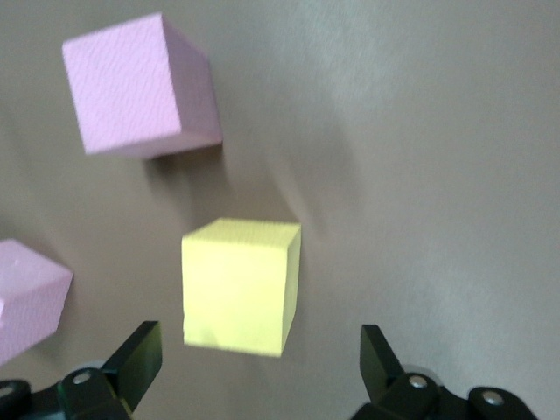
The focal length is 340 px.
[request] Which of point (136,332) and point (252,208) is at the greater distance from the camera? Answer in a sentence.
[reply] I'd go with point (252,208).
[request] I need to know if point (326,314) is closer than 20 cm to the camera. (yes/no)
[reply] no
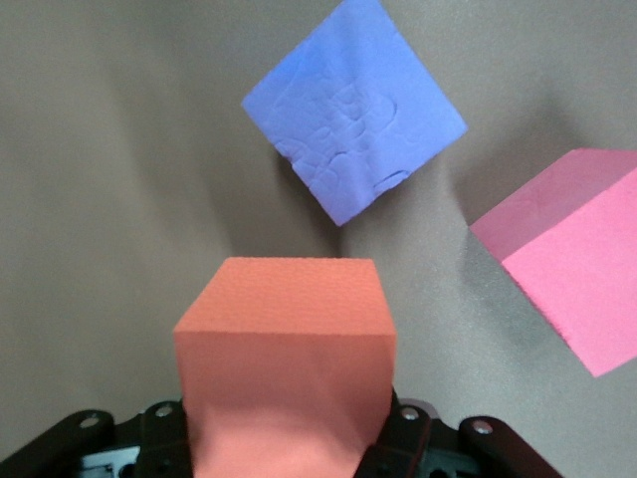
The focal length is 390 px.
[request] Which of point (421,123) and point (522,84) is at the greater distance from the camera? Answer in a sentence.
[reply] I'd go with point (522,84).
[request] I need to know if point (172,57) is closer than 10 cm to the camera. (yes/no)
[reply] no
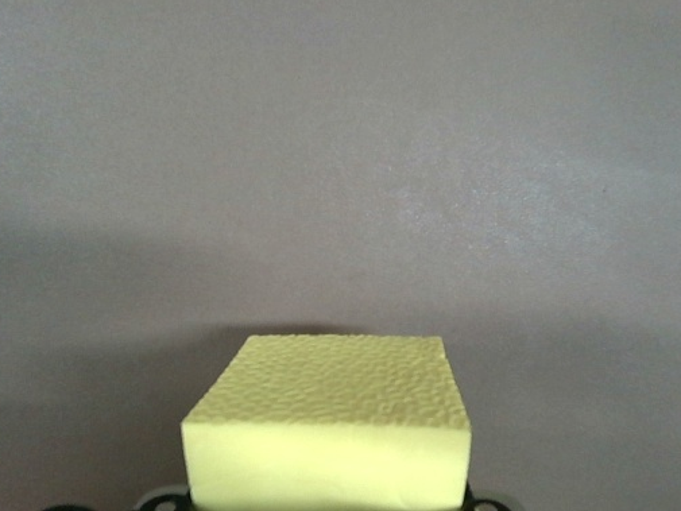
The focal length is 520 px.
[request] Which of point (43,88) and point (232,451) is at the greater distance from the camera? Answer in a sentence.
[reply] I'd go with point (43,88).
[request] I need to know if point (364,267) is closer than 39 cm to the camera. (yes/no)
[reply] yes
